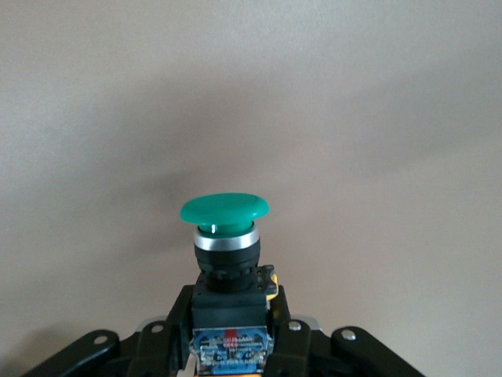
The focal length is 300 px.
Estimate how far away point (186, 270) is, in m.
0.34
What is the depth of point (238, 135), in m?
0.28
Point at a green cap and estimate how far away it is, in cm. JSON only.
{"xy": [229, 214], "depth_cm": 12.7}
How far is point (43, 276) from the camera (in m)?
0.33
